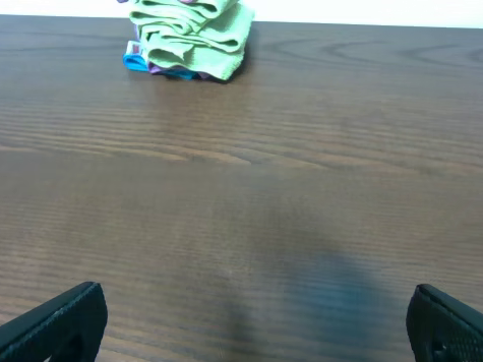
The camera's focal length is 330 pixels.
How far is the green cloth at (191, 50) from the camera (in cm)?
39.9
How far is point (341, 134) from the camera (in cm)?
35.1
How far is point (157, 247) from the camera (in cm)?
25.7
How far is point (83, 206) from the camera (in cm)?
28.6
